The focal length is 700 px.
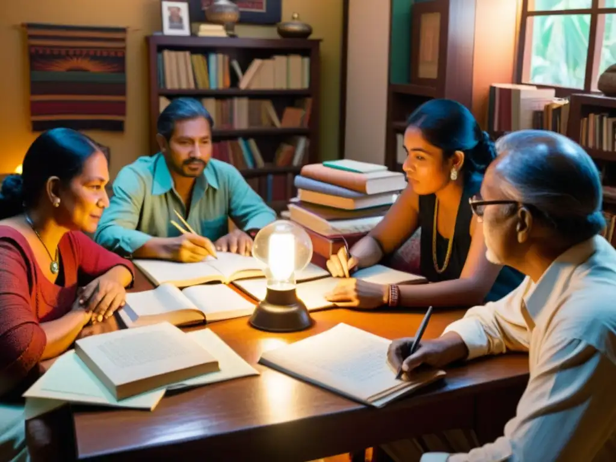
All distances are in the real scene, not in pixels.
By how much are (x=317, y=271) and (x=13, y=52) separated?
3.12 meters

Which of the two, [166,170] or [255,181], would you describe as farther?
[255,181]

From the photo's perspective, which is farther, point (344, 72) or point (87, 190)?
point (344, 72)

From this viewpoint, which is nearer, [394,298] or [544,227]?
[544,227]

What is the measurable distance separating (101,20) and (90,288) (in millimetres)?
3177

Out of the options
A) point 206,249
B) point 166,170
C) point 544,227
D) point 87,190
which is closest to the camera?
point 544,227

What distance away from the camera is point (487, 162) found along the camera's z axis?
207cm

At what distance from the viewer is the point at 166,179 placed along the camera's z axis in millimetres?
2580

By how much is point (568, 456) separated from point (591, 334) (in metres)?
0.19

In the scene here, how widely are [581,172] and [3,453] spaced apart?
1250 millimetres

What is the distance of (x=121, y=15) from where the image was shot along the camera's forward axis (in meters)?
4.47

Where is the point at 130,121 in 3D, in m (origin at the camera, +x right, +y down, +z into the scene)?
(-1.17, -0.72, 4.62)

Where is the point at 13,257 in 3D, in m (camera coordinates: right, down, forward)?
(-0.65, 0.06, 1.54)

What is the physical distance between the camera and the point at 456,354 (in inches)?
56.4

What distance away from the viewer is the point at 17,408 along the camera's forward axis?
1.47 m

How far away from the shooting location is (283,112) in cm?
496

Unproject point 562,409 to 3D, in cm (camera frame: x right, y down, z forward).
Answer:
(39, 27, 106)

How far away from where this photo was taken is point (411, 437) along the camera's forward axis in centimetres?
134

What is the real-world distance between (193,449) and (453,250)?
118 centimetres

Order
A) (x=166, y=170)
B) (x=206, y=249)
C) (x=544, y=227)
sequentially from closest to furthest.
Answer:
(x=544, y=227), (x=206, y=249), (x=166, y=170)

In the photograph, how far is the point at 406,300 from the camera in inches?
70.1

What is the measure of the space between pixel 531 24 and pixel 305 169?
211 cm

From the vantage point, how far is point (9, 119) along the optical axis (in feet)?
14.3
